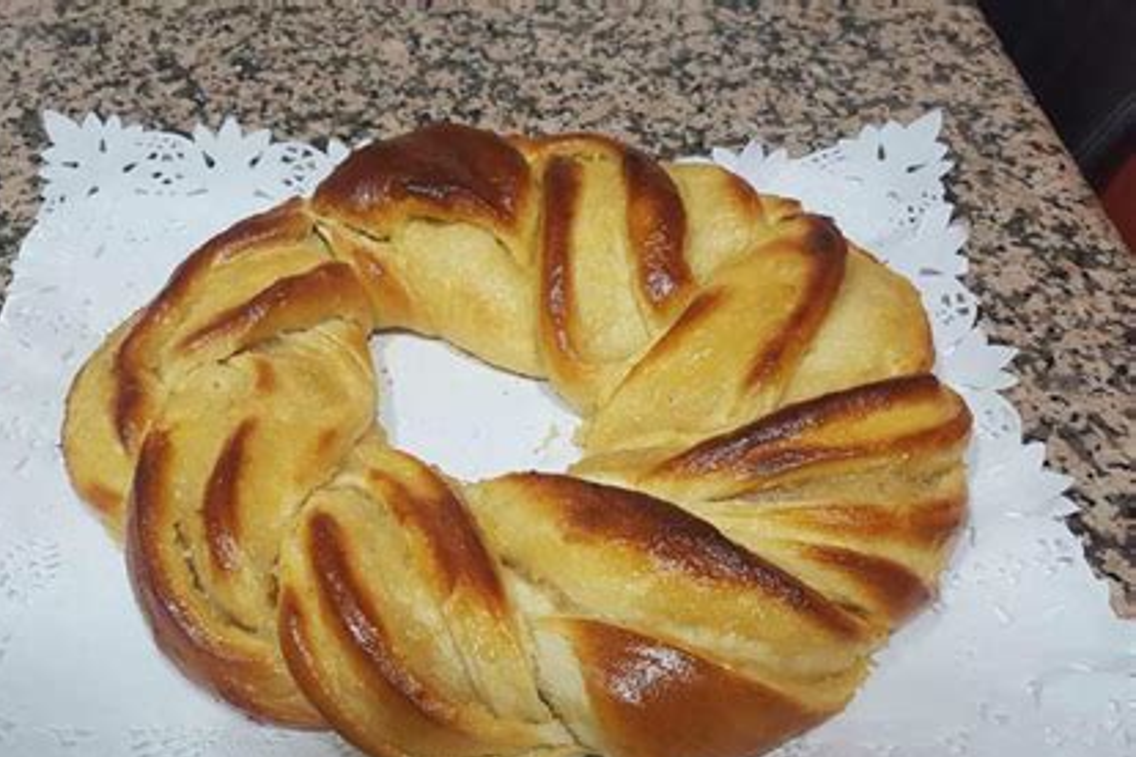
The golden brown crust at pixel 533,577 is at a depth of 0.63 m.
